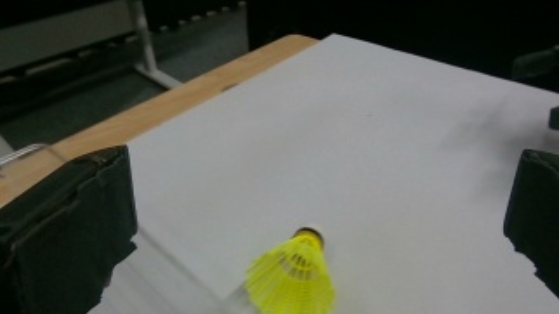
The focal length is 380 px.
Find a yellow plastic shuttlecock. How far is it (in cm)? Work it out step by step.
Pixel: (289, 285)
Edge pixels: (248, 290), (327, 272)
Apparent span = √((327 - 248)² + (290 - 272)²) = 81 px
Actual span ≈ 6.2 cm
Distance from the camera = focal length × actual span / apparent span = 380 × 6.2 / 81 = 29.1 cm
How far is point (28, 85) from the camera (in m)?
1.834
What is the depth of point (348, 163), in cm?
41.4
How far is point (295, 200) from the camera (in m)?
0.371
